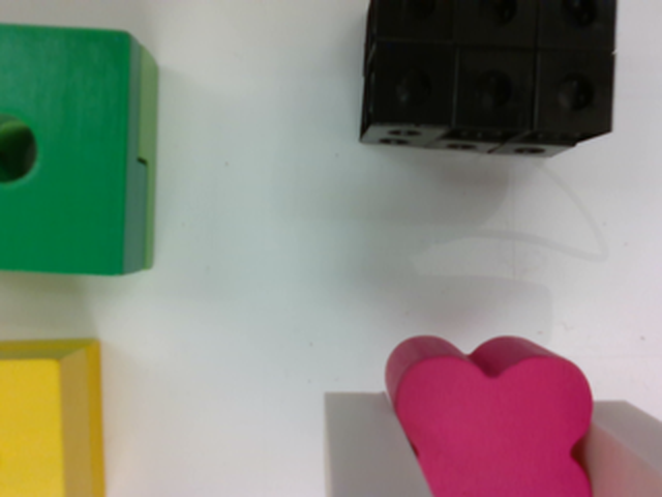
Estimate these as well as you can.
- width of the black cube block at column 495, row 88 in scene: 1.8 centimeters
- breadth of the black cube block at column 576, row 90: 1.8 centimeters
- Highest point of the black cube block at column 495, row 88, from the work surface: 3.7 centimeters
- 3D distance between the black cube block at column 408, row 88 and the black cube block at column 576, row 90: 4.1 centimeters
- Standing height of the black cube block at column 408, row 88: 3.7 centimeters
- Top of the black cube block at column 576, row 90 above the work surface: 3.8 centimeters
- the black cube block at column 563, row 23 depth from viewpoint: 15.1 centimeters
